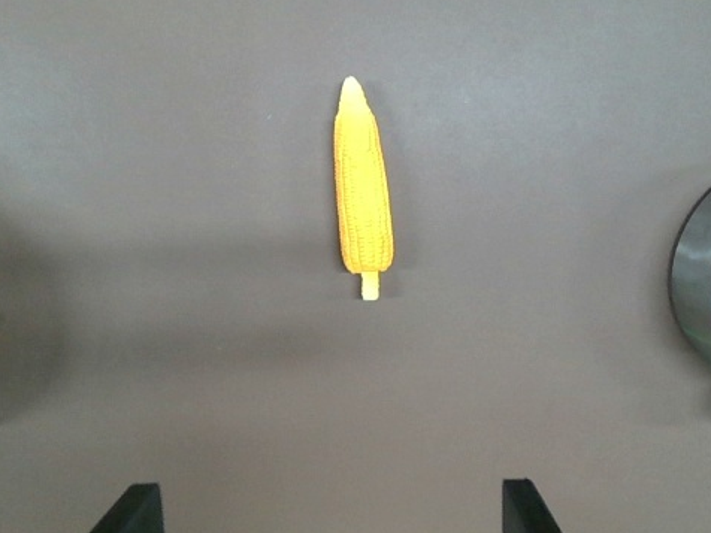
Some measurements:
The z-distance from the camera to the spot at pixel (275, 291) is 23 in.
The corn at (362, 196) lies at roughly 21 in from the camera.
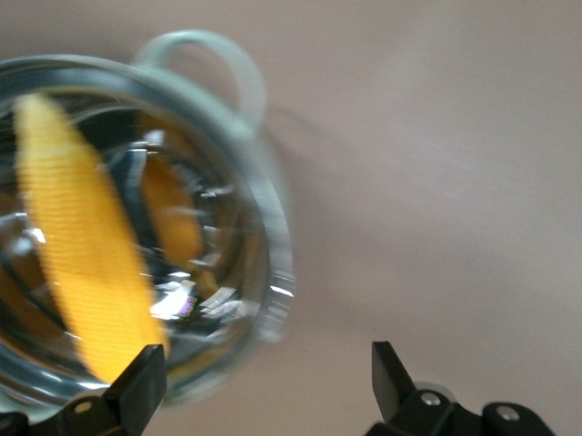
The z-distance from the camera to the corn at (83, 246) is 8 in.
The spot at pixel (512, 282) lies at roughly 15 in from the camera.
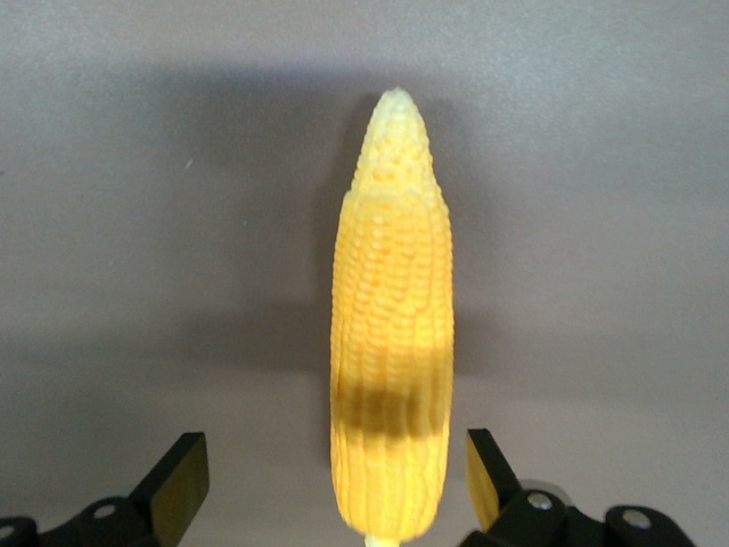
The z-distance from the camera to the corn at (394, 341) is 6 in.
The spot at pixel (286, 394) lies at roughly 9 in from the camera.
